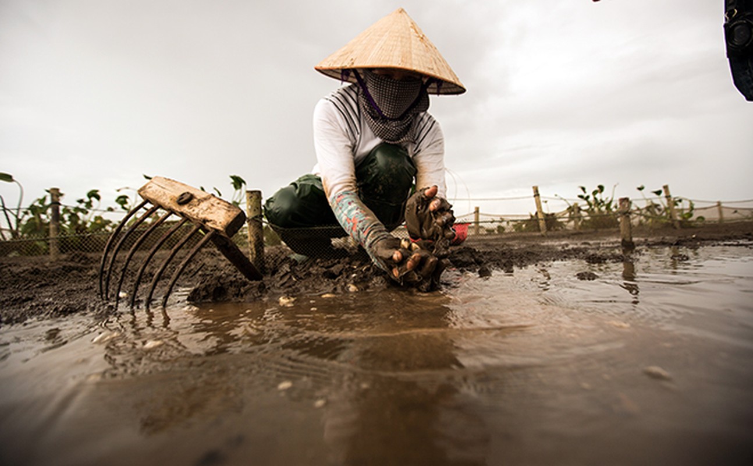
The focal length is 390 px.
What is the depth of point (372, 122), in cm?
119.1
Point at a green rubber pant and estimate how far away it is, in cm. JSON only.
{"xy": [317, 210], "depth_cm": 135.9}
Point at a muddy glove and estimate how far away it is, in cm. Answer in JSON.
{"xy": [386, 244], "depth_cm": 90.0}
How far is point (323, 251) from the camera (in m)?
1.483
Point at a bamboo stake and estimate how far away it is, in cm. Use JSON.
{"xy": [255, 229], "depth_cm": 140.1}
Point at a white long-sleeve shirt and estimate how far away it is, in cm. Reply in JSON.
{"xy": [360, 140], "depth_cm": 121.7}
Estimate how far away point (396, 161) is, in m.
1.219
